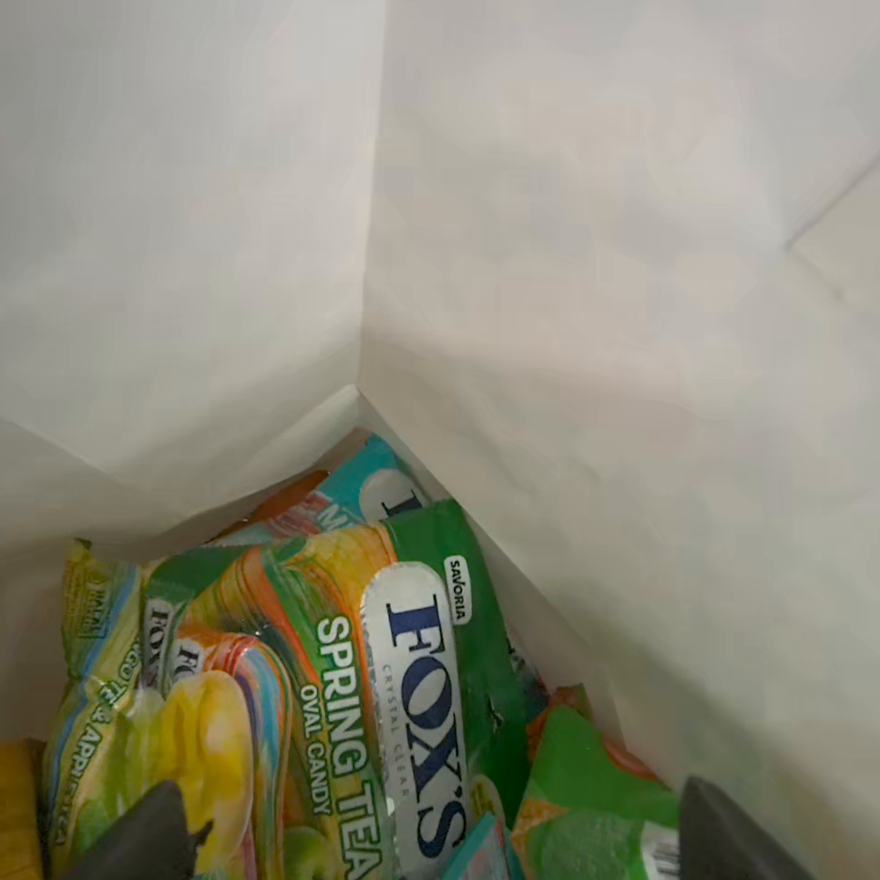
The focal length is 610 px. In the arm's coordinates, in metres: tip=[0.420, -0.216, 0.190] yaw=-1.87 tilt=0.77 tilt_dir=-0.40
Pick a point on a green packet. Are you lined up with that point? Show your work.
Green packet: pixel (300, 680)
Going straight down, the gripper lands at: (396, 734)
Error right in the picture: about -0.031 m
Error up in the picture: about 0.017 m
Picture right, in the arm's axes = (cos(yaw), sin(yaw)) = (cos(-1.87), sin(-1.87)) = (-0.295, -0.956)
Picture up, in the arm's axes = (-sin(yaw), cos(yaw)) = (0.956, -0.295)
Move = error right * picture right + error up * picture up = -0.031 * (-0.295, -0.956) + 0.017 * (0.956, -0.295) = (0.025, 0.025) m
Target = tip + move = (0.420, -0.216) + (0.025, 0.025) = (0.445, -0.191) m
Length of the move = sqrt(0.025^2 + 0.025^2) = 0.035 m
Lined up (within 0.02 m)? 0.035 >= 0.02, so no
